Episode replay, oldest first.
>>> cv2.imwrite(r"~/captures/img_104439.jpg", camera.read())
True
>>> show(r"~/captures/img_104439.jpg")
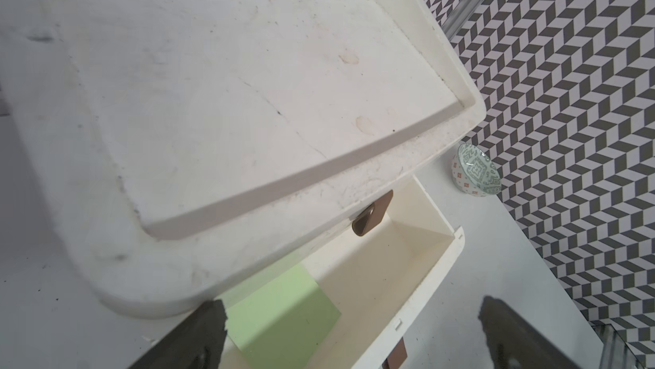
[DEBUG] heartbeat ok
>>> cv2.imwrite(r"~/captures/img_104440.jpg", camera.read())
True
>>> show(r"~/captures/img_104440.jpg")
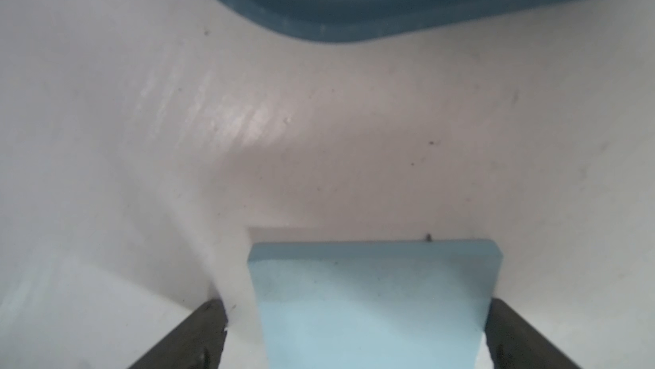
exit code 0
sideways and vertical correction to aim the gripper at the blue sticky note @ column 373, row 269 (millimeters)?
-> 10 mm right, 18 mm up
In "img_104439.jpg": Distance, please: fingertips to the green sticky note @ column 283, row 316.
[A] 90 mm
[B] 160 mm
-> B
